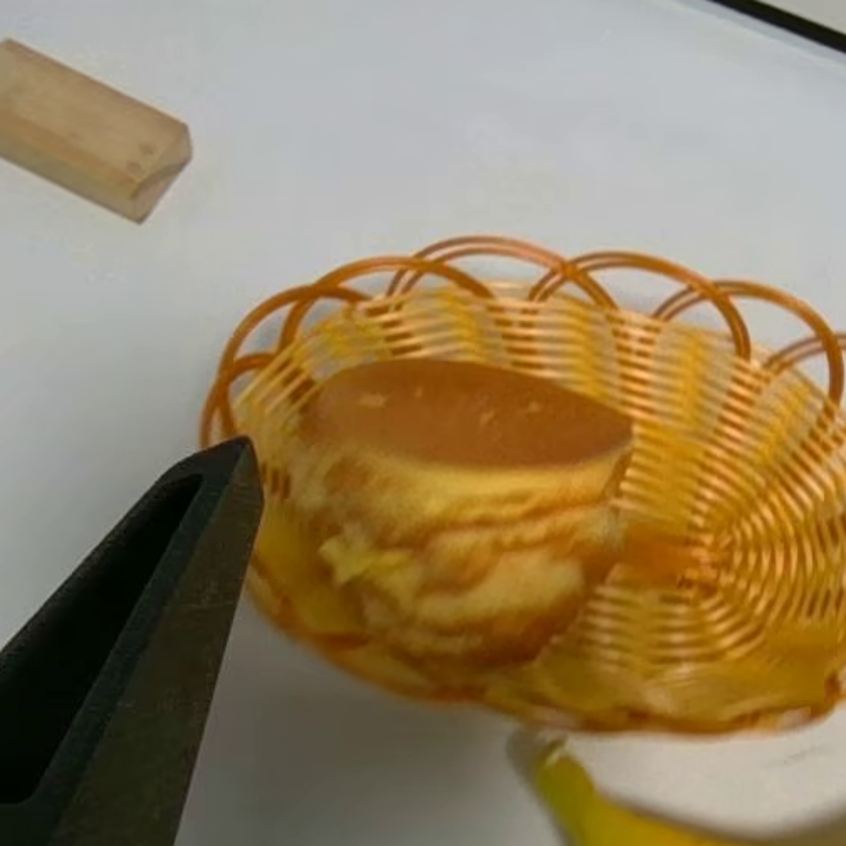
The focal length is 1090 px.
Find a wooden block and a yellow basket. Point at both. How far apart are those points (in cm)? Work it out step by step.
Wooden block: pixel (37, 111), depth ≈ 31.9 cm
Yellow basket: pixel (761, 615), depth ≈ 28.0 cm
Difference across the image ≈ 25.2 cm
Depth difference = 31.9 − 28.0 = 3.9 cm
Straight-line distance = √(difference across the image² + depth difference²) = √(25.2² + 3.9²) = 25.5 cm
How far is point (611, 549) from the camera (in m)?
0.242
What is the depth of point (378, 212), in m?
0.341
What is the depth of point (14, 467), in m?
0.297
